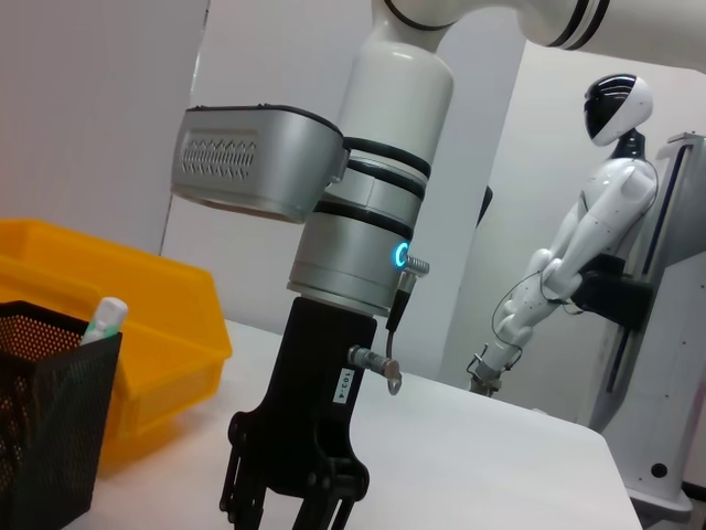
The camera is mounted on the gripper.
Query: what depth is the point at (563,175) at
Report lengths in cm. Say it as you would aloud.
Result: Two hundred forty-two centimetres.
Query: Let me know the depth of the point at (119,81). Report lengths in cm. Say it as you would aloud.
Result: Seventy-two centimetres.
Query: What distance is the point at (680,453) from the camera at (cm)? Say it as you would aloud.
Result: One hundred eighty-seven centimetres.
Query: How much distance separates the camera from the point at (589,187) (cm)? Say it as you would aloud.
Result: One hundred ninety-five centimetres.
Query: Along the viewing direction, how far away is the point at (57,294) (cm)? Say it as you would aloud.
Result: Forty-three centimetres.
Query: The point at (681,375) nearer to the lens than the point at (193,474)? True or false?
Result: False.
Query: Estimate the real-world distance between the point at (681,375) and the point at (589,187). Report lengths in cm. Say it as you would aloud.
Result: Fifty-eight centimetres.
